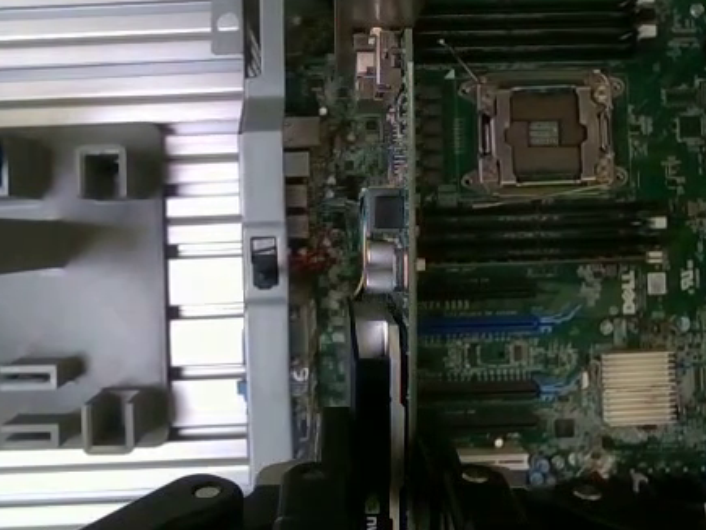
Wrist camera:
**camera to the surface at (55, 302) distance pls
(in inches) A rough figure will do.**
Somewhere near 16 in.

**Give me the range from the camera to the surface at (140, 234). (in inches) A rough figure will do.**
Depth: 16 in.

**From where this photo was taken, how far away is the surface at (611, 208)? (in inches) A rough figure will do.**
I'd estimate 15 in.

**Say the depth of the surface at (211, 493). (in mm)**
Roughly 108 mm from the viewpoint.

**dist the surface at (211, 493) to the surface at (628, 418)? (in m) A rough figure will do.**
That's roughly 0.35 m.

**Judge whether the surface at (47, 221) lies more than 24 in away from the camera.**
no

